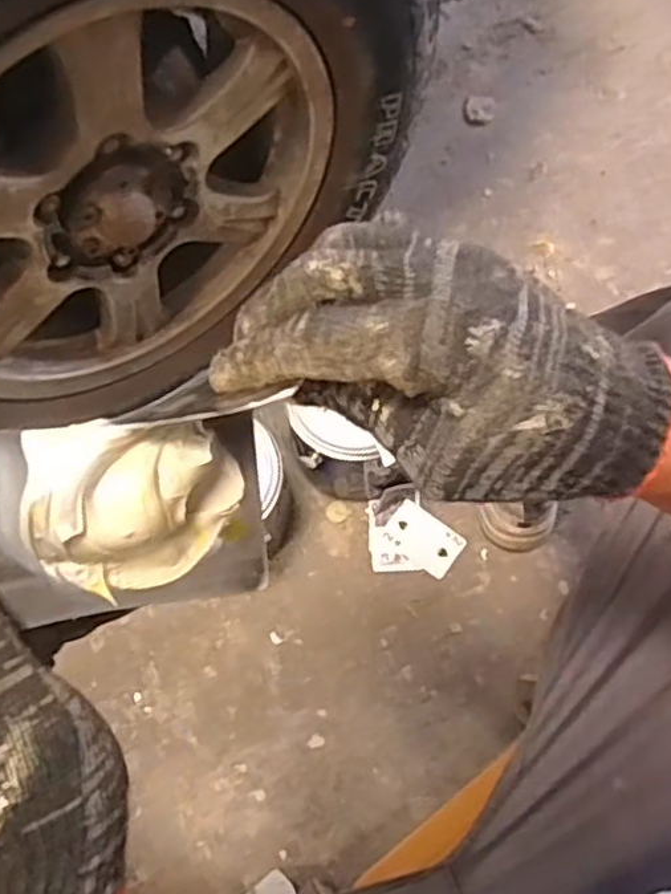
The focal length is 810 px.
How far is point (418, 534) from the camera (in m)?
0.93
